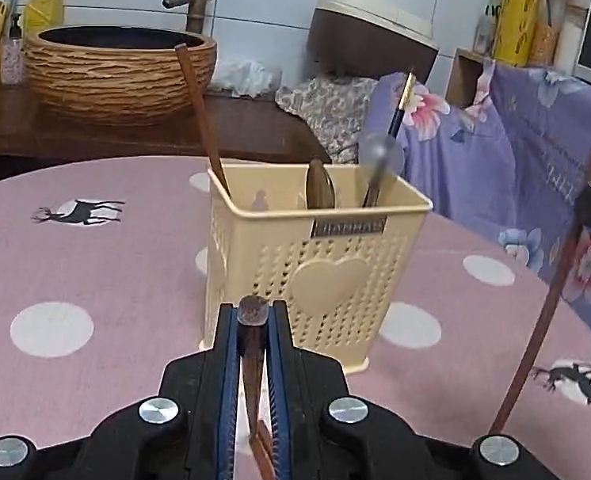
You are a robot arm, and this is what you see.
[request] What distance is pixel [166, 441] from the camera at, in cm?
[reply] Roughly 7 cm.
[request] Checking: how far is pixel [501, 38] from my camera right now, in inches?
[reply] The depth is 43 in.
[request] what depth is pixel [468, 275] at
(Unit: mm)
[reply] Roughly 561 mm.
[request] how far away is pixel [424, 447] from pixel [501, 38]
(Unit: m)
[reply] They're about 1.27 m apart.
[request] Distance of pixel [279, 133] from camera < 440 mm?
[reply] No.
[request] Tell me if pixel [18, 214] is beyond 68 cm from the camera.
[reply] No.
